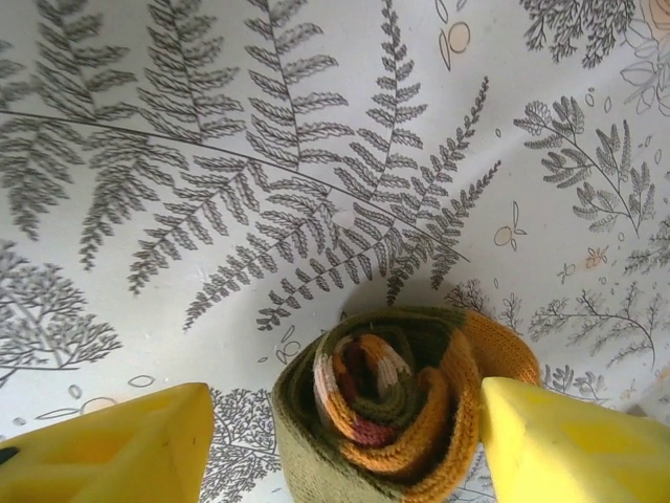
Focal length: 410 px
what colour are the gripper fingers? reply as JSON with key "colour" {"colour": "yellow"}
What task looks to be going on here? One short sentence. The gripper seems to be grasping or placing a rolled-up knitted item on a surface.
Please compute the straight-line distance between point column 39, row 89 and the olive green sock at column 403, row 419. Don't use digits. eleven centimetres
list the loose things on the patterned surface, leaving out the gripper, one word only Knitwear
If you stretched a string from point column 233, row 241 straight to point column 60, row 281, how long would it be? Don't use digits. four centimetres
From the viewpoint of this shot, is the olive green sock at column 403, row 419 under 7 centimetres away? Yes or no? no
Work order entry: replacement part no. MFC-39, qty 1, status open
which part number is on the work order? Part no. MFC-39
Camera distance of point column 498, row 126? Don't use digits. thirteen centimetres
